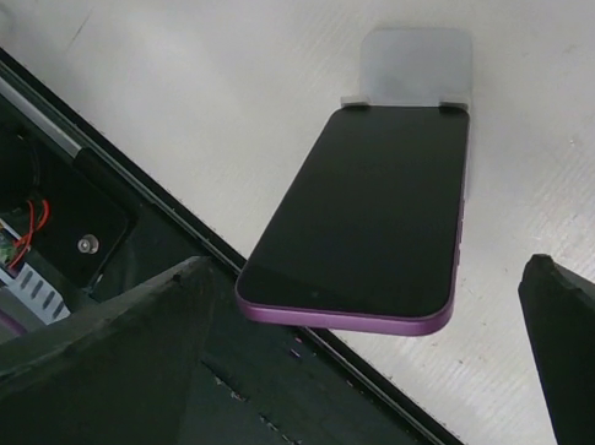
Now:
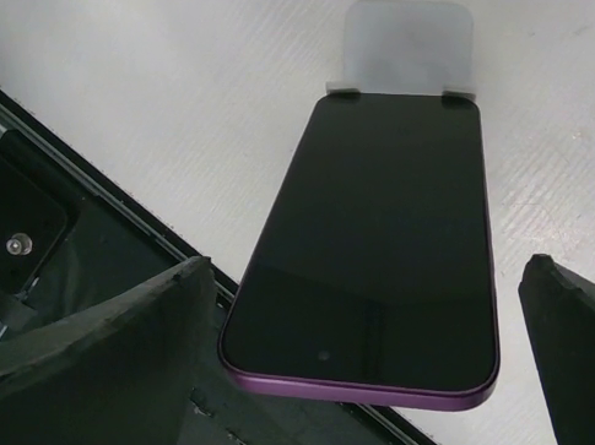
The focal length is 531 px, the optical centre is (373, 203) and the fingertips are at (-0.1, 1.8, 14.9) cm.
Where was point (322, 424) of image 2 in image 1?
[344, 411]
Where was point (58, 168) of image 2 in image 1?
[121, 180]
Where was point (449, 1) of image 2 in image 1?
[452, 27]
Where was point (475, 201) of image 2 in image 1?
[453, 189]
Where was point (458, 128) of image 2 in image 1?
[447, 131]
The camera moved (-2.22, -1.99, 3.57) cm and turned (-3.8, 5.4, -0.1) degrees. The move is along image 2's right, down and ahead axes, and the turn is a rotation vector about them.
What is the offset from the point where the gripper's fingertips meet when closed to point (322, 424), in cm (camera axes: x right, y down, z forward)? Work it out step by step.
Same point in image 1: (344, 411)
Lens distortion: small
Without the rotation = (344, 411) rotated by (3.8, -5.4, 0.1) degrees = (294, 373)
Shift in y = 373 − 424 = -51 px
Pixels from centre = 373 − 203 = 170 px
Depth = (focal length × move down − pixels from centre × move ahead) ÷ shift = (531 × (-1.99) − 170 × 3.57) ÷ (-51) = (-1056.69 − 606.9) ÷ (-51) = -1663.59 ÷ (-51) = 32.6 cm
Right of the camera = (x − centre x) × depth ÷ focal length = (322 − 373) × 32.6 ÷ 531 = -3.1 cm
Down from the camera = (y − centre y) × depth ÷ focal length = (424 − 203) × 32.6 ÷ 531 = 13.6 cm
From the fingertips = (right, down, depth) − fingertips = (-3.1, 13.6, 32.6) − (-0.1, 1.8, 14.9) = (-3.0, 11.8, 17.7) cm
Between the fingers? no
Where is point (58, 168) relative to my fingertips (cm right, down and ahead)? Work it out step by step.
Same point in image 1: (121, 180)
Lens distortion: small
Without the rotation = (121, 180) rotated by (3.8, -5.4, 0.1) degrees = (55, 142)
Shift in y = 142 − 168 = -26 px
Pixels from centre = 142 − 203 = -61 px
Depth = (focal length × move down − pixels from centre × move ahead) ÷ shift = (531 × (-1.99) − (-61) × 3.57) ÷ (-26) = (-1056.69 − (-217.77)) ÷ (-26) = -838.92 ÷ (-26) = 32.3 cm
Right of the camera ≈ -19.3 cm
Down from the camera ≈ -2.1 cm
From the fingertips = (right, down, depth) − fingertips = (-19.3, -2.1, 32.3) − (-0.1, 1.8, 14.9) = (-19.2, -3.9, 17.4) cm
Between the fingers? no
